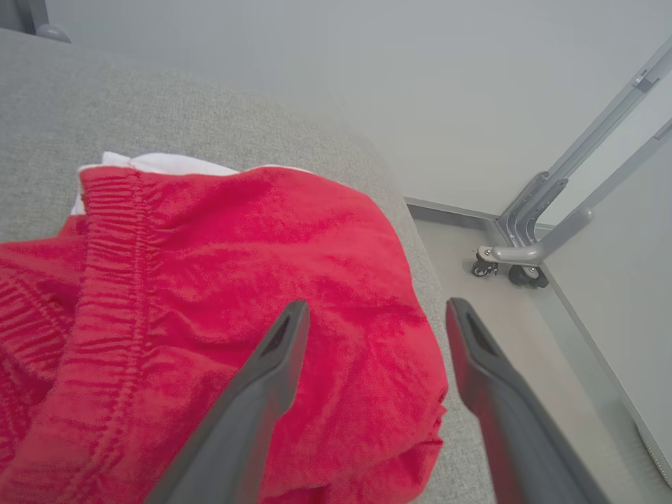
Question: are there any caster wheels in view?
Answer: yes, there are small casters on the floor at the right.

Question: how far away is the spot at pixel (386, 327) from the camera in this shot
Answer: 13.0 centimeters

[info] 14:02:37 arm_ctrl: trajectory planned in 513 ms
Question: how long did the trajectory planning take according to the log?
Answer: it took 513 ms.

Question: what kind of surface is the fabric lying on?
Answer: a grey, fabric-like surface

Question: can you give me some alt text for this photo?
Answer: a gripper's two fingers reach toward a crumpled piece of red clothing, with a wheeled partition in the background.

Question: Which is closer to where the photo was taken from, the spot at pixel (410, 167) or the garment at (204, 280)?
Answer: The garment at (204, 280)

